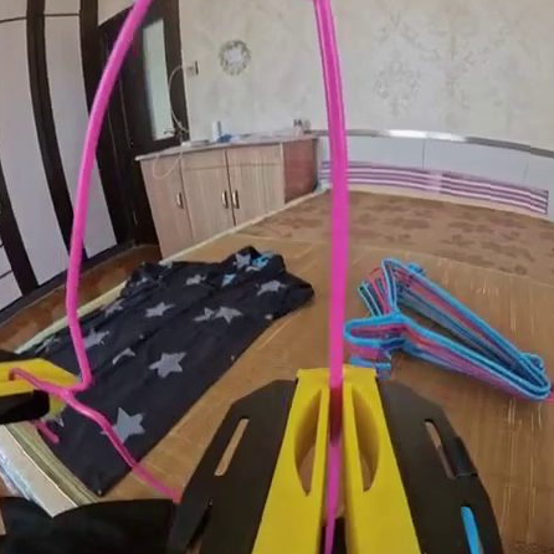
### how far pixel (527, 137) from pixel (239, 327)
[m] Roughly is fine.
1.7 meters

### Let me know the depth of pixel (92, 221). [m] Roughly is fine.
3.0 meters

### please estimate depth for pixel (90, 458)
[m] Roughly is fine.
0.4 meters

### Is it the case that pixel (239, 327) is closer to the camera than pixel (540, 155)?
Yes

